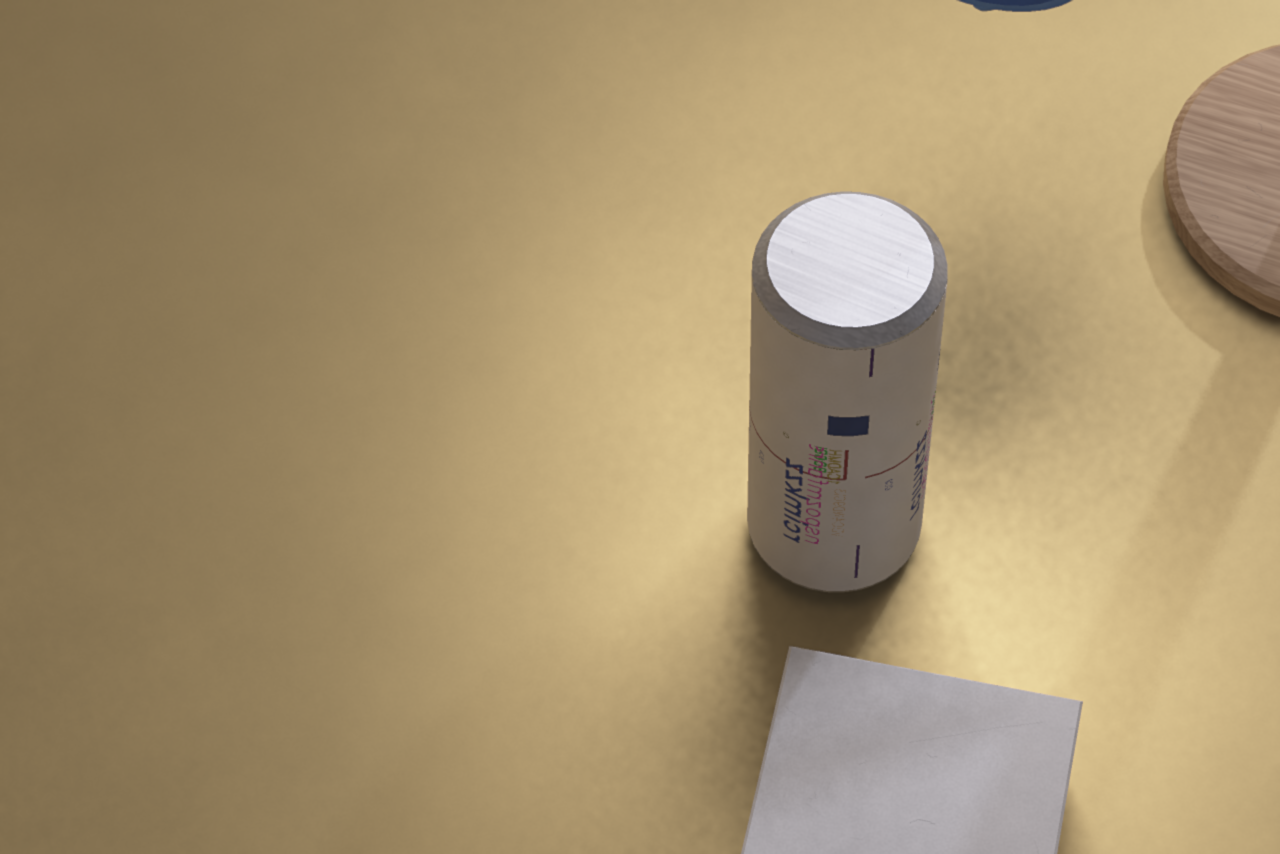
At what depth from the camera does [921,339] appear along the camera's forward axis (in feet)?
2.794

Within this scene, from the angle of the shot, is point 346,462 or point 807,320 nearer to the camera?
point 807,320

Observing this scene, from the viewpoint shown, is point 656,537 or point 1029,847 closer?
point 1029,847

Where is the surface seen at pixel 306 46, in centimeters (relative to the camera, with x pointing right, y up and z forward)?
(-11.3, 12.9, 107.5)

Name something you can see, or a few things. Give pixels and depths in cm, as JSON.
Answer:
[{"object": "can", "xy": [842, 388], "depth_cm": 85.7}]

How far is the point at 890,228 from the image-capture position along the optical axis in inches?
33.79

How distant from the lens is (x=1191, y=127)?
1030 millimetres

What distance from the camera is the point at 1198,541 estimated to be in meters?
0.958

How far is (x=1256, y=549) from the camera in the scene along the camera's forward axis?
3.137ft

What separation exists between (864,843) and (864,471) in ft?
0.352

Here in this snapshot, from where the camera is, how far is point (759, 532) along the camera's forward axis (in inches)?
37.13

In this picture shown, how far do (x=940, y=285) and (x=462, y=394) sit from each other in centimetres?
20.0

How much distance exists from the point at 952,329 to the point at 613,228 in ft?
0.380

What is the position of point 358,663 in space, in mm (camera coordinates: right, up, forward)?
(-84, -70, 939)

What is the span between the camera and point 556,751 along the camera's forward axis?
0.922 meters

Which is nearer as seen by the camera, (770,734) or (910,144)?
(770,734)

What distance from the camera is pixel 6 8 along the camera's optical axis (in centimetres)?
108.7

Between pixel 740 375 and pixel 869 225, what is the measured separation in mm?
145
